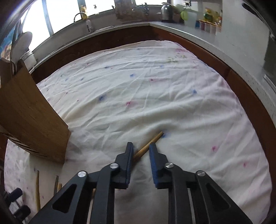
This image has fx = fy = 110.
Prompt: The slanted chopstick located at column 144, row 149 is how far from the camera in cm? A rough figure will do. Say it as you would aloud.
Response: twelve centimetres

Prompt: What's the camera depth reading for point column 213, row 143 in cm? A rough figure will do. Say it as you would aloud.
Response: eleven centimetres

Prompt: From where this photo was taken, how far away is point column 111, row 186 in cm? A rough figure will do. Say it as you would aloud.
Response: six centimetres

